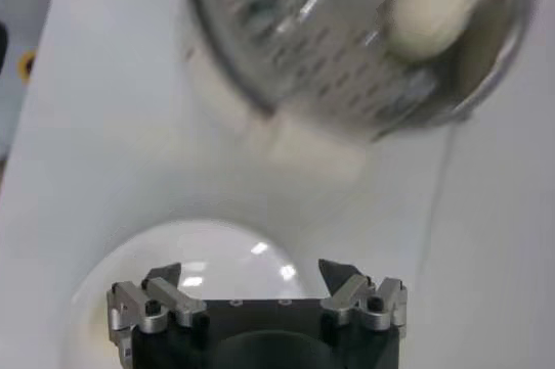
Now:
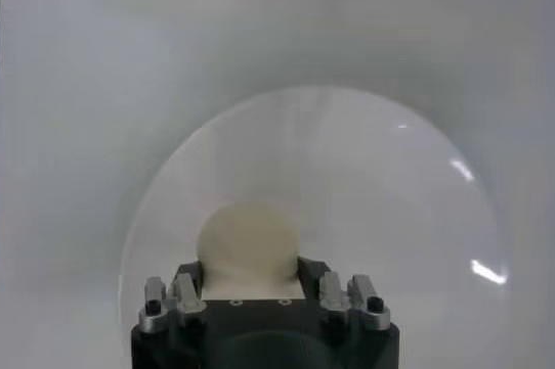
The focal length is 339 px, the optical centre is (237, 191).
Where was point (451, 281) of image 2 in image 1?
hidden
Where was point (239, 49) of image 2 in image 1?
[174, 179]
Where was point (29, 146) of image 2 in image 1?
[17, 220]
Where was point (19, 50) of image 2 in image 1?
[24, 155]
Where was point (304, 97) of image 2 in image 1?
[206, 224]
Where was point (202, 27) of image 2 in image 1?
[152, 160]
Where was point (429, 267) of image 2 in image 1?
hidden
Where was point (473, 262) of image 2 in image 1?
hidden
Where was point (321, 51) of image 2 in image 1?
[227, 189]
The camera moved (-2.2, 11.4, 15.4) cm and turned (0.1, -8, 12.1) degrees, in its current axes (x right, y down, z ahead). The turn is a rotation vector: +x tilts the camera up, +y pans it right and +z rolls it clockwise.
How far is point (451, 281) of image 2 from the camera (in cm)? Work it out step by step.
Match in image 1: hidden, so can't triangulate
Estimated depth: about 29.0 cm
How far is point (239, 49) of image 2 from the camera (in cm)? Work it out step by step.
Match in image 1: (174, 179)
Lens distortion: small
With the camera's turn undone = (174, 179) rotated by (-0.1, 8, -12.1) degrees = (221, 188)
Parallax in y = 188 - 49 = 139 px
Pixels from centre = 188 - 191 = -3 px
Depth = (focal length * move down - pixels from centre * move ahead) / parallax = (339 * 11.4 - (-3) * 15.4) / 139 = (3864.6 - (-46.2)) / 139 = 3910.8 / 139 = 28.1 cm
